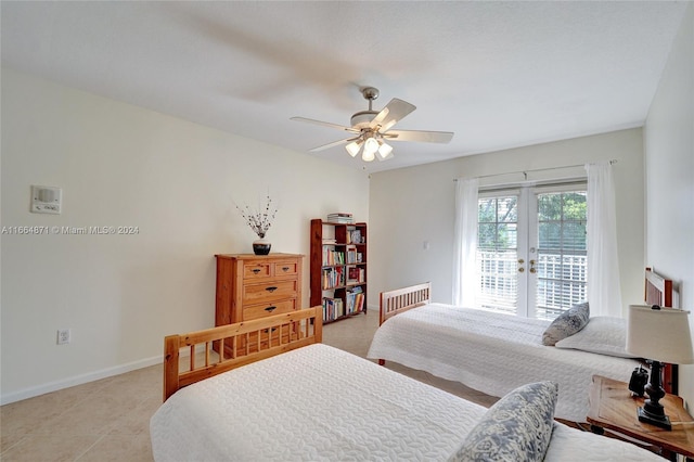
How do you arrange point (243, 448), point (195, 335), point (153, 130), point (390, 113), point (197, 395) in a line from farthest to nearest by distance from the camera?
point (153, 130), point (390, 113), point (195, 335), point (197, 395), point (243, 448)

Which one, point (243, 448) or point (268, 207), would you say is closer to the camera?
point (243, 448)

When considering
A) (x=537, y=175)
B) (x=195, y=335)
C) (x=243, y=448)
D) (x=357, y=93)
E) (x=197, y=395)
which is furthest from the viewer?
(x=537, y=175)

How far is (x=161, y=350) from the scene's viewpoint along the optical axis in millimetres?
2875

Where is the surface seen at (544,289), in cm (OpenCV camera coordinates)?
(235, 69, 348)

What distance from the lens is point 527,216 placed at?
3613 millimetres

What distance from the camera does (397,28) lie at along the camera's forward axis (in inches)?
63.5

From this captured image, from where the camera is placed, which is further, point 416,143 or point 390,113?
point 416,143

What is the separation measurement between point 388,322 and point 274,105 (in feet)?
7.38

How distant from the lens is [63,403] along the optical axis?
215cm

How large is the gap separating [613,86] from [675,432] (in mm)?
2267

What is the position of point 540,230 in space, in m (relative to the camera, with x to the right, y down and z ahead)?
(2.33, -0.01, 3.53)

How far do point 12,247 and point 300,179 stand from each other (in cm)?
282

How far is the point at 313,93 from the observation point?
2.36 meters

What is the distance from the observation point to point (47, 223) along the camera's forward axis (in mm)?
2307

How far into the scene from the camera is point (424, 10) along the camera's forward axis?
148cm

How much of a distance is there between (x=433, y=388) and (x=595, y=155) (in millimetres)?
3249

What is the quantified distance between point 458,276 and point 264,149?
3048 mm

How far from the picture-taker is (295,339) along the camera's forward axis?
2229 mm

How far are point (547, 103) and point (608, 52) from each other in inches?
27.6

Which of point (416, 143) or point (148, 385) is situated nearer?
point (148, 385)

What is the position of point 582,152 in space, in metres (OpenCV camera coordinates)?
(2.61, -0.87, 3.24)

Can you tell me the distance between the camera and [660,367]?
1245 millimetres
